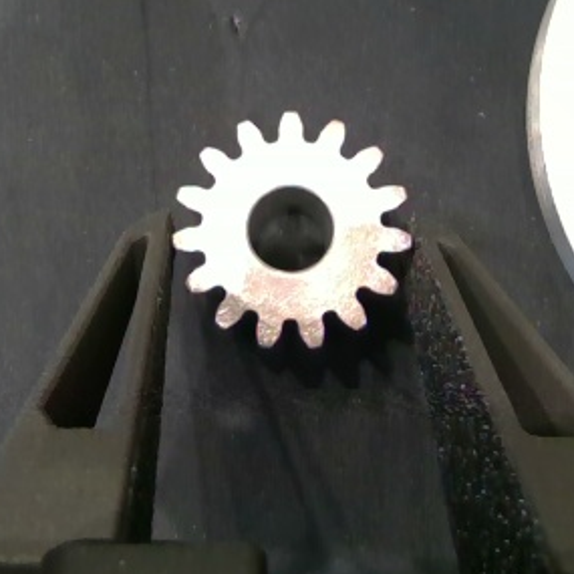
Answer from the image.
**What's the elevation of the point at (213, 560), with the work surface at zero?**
7.7 centimetres

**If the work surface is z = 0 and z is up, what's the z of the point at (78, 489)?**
6.9 centimetres

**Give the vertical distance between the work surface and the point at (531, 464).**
6.3 centimetres

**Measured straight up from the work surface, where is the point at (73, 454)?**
6.6 centimetres

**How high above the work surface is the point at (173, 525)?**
0.0 centimetres

